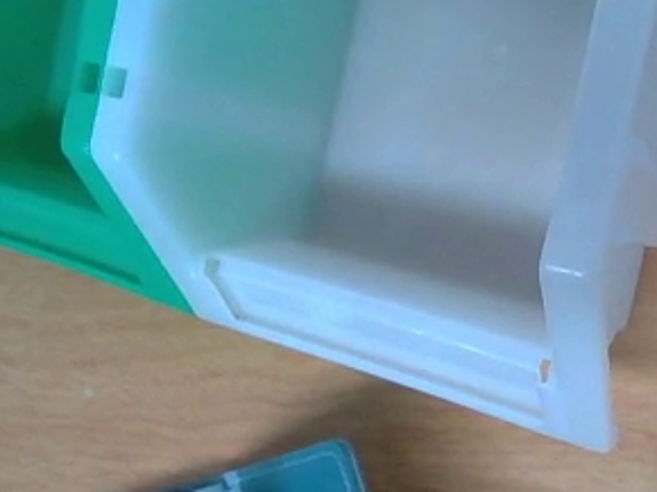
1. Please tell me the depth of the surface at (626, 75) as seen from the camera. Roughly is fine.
About 0.14 m.
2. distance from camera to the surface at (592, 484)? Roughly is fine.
About 0.22 m.
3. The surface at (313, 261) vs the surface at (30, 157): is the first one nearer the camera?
Yep.
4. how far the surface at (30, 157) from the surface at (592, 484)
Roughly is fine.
About 0.21 m.
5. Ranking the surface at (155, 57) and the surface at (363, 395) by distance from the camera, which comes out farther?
The surface at (363, 395).
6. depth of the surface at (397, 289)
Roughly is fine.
About 0.21 m.
